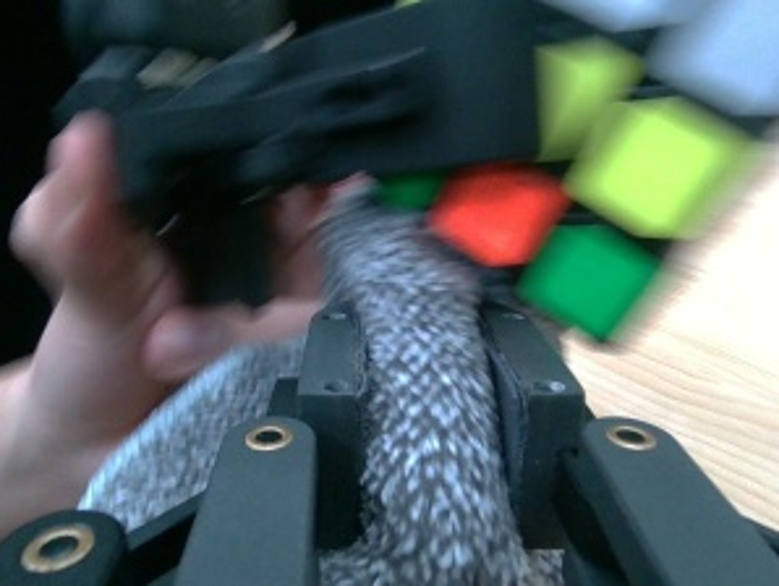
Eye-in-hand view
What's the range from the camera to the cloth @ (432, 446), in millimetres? Looks like 74 mm.
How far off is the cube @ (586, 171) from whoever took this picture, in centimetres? Its depth is about 8 cm.
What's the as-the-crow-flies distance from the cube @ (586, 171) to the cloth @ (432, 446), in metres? Just about 0.04 m.
